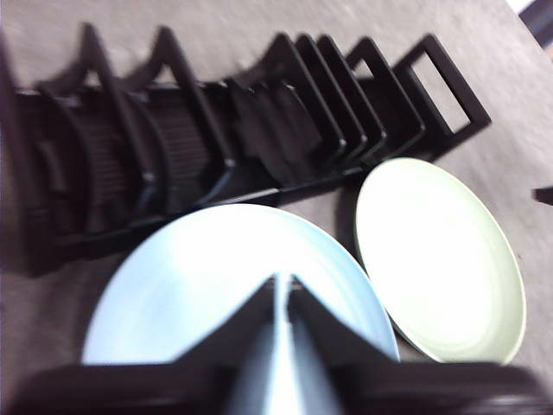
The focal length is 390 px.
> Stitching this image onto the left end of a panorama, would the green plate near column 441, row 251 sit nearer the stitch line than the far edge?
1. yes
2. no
1.
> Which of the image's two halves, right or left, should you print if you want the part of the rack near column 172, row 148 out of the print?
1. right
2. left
1.
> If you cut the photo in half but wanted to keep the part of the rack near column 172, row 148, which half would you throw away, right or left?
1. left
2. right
2.
